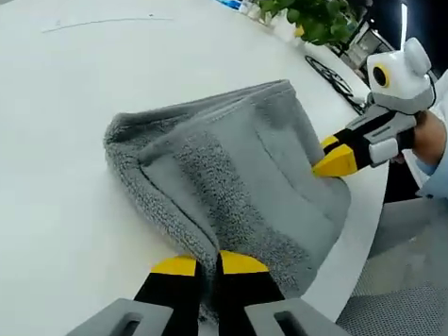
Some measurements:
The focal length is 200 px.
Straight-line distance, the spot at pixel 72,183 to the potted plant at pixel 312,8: 76.9 centimeters.
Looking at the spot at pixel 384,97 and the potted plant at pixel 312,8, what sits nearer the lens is the spot at pixel 384,97.
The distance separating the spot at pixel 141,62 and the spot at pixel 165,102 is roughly 8.5 centimeters.
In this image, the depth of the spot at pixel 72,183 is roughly 11.8 centimeters.
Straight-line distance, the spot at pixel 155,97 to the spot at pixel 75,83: 9.8 centimeters.
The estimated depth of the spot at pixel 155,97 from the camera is 19.6 centimeters.
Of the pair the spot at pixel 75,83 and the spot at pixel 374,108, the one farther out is the spot at pixel 374,108.
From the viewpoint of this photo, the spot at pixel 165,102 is 19.8 centimeters away.
